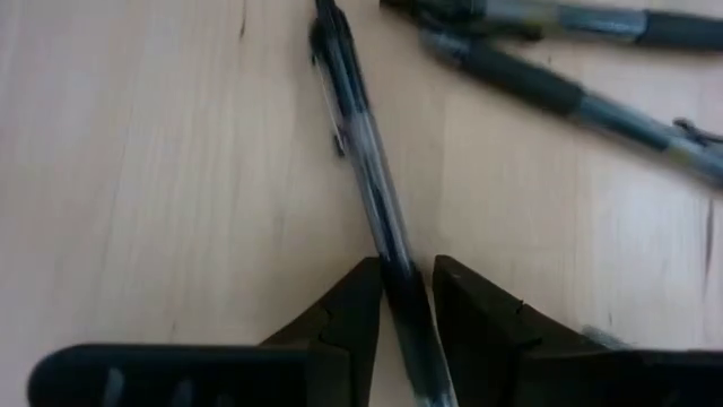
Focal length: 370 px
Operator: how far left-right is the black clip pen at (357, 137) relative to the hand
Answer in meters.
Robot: 0.012 m left
